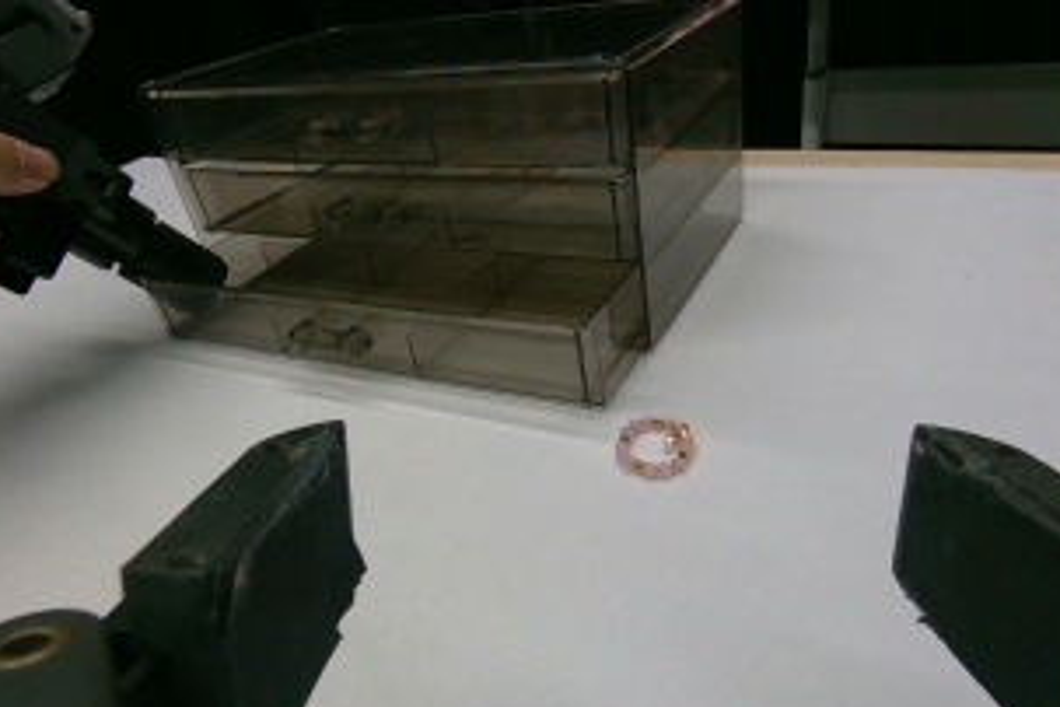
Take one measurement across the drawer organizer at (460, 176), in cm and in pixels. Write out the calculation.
True size: about 26.0 cm
Edge pixels: (195, 218), (740, 198)
Apparent size = sqrt((740 - 195)^2 + (218 - 198)^2) = 545 px
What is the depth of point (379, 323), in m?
0.29
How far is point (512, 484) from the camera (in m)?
0.24
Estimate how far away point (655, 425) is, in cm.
25.3
